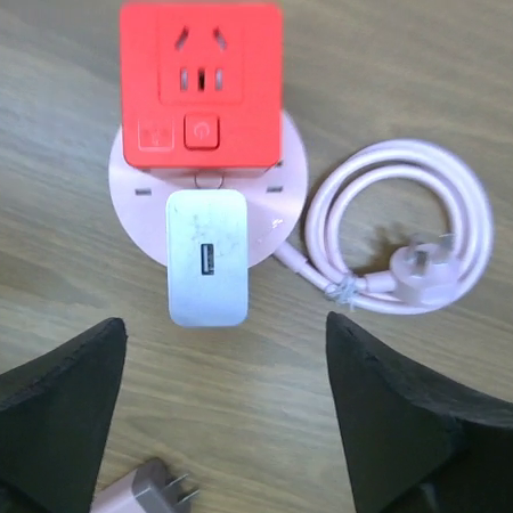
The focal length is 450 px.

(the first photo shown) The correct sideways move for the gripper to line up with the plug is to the right.
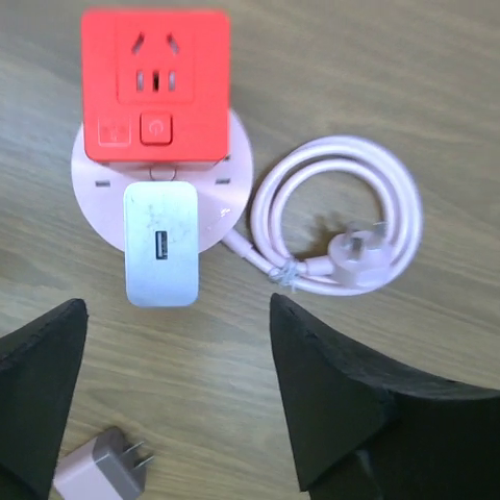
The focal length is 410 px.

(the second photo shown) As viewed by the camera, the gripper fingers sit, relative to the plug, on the left.
